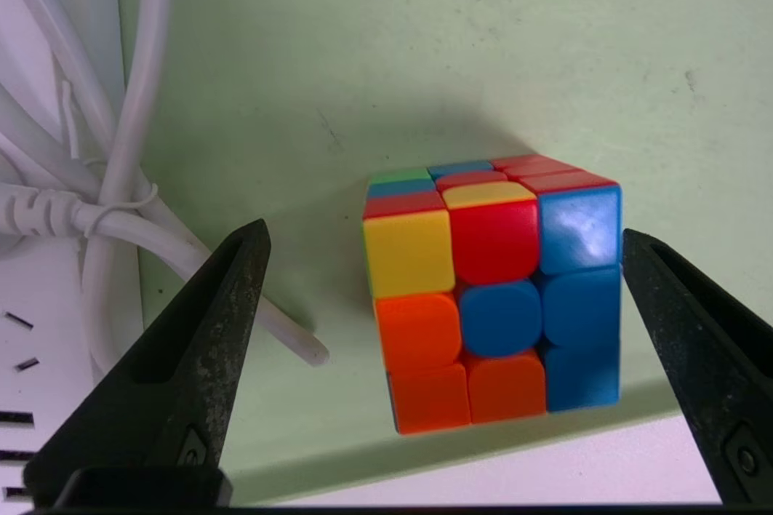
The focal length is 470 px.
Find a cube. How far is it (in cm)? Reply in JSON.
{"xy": [494, 297], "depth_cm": 10.3}
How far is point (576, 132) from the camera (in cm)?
14.8
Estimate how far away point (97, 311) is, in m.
0.12
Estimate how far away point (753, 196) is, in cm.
15.7
